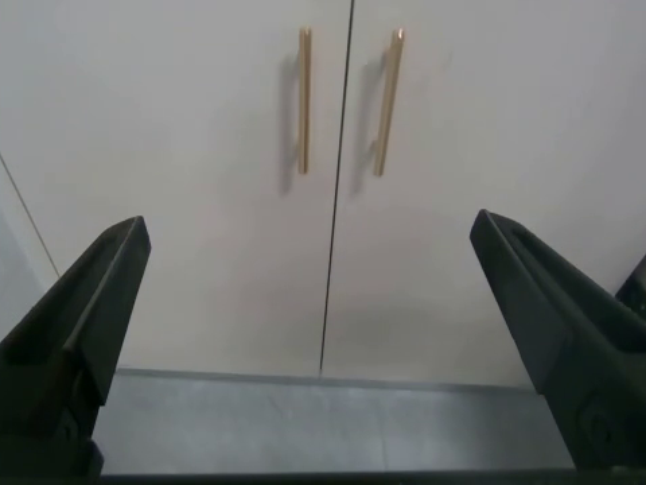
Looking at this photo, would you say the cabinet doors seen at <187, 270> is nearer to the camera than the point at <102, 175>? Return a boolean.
false
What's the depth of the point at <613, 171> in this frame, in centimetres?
53.4 centimetres
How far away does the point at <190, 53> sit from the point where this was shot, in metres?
0.411 metres
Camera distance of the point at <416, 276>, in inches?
25.5 inches
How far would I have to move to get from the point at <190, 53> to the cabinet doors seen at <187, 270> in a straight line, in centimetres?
31.4 centimetres
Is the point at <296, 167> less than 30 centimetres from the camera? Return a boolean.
false
